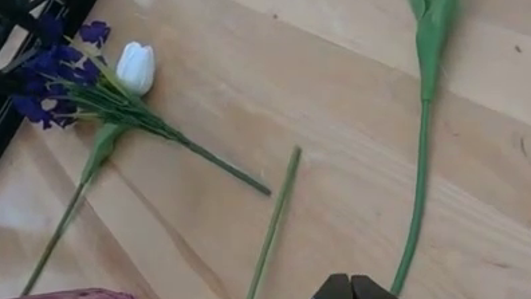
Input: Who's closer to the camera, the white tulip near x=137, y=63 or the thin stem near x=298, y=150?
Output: thin stem
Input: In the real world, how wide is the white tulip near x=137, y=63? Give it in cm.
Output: 3.1
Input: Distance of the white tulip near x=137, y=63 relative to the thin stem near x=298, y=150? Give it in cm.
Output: 19.4
